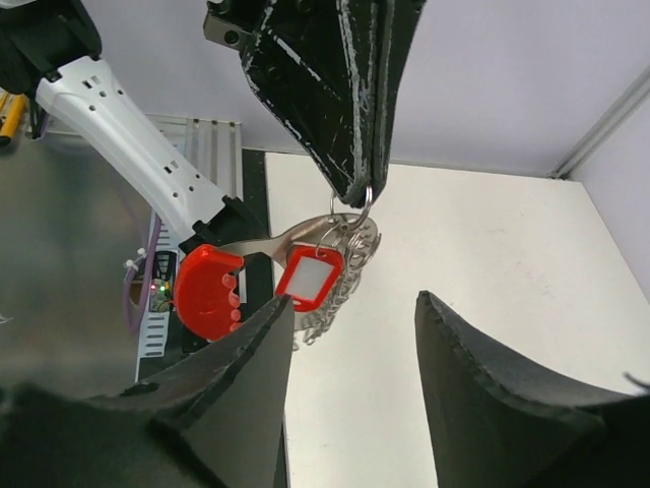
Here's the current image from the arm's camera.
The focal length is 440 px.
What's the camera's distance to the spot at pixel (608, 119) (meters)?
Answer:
approx. 0.842 meters
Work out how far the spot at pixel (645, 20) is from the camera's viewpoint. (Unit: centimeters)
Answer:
approx. 68.2 centimeters
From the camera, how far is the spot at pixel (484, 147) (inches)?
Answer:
approx. 34.8 inches
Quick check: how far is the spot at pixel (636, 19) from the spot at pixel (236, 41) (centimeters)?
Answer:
approx. 78.8 centimeters
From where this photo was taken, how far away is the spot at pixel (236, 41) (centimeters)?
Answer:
approx. 18.7 centimeters
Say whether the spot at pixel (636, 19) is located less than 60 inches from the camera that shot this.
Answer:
yes
